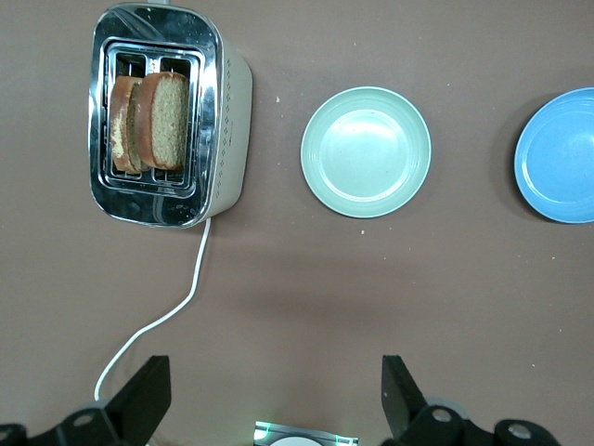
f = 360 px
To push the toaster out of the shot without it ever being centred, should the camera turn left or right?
right
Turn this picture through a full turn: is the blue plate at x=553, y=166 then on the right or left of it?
right
